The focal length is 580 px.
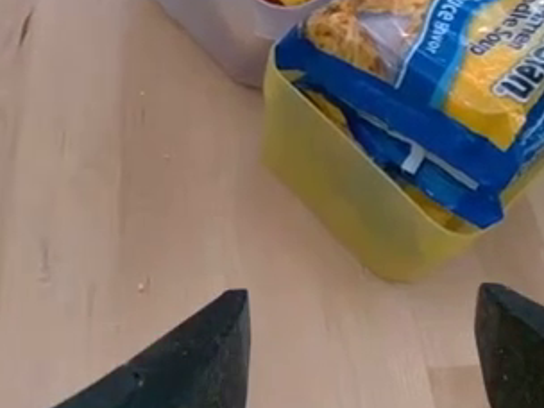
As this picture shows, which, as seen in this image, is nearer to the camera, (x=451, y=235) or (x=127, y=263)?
(x=451, y=235)

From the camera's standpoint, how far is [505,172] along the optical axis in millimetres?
223

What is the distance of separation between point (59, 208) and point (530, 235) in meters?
0.258

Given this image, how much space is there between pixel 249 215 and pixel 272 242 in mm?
19

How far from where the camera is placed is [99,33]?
340 millimetres

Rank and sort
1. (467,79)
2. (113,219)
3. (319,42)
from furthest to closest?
(113,219)
(319,42)
(467,79)

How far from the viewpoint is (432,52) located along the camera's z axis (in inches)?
9.28

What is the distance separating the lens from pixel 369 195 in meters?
0.259

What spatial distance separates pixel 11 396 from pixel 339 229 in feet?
0.539

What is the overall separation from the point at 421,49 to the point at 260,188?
0.113 m

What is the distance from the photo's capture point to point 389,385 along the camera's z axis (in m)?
0.266

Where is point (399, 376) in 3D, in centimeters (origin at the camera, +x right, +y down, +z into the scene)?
(6.1, 8.2, 26.9)

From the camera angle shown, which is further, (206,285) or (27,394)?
(206,285)

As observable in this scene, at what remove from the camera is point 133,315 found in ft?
0.847

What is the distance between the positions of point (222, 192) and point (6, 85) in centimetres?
12.4

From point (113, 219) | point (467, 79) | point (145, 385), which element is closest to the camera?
point (145, 385)

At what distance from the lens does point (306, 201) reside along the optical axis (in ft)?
1.000

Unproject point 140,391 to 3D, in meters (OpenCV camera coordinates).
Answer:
(-0.015, 0.022, 0.068)

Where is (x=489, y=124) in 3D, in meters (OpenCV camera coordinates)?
(0.084, -0.031, 0.219)

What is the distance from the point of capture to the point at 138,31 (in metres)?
0.348

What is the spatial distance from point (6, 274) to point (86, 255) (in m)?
0.034

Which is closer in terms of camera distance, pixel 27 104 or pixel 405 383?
pixel 405 383

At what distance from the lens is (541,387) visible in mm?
77
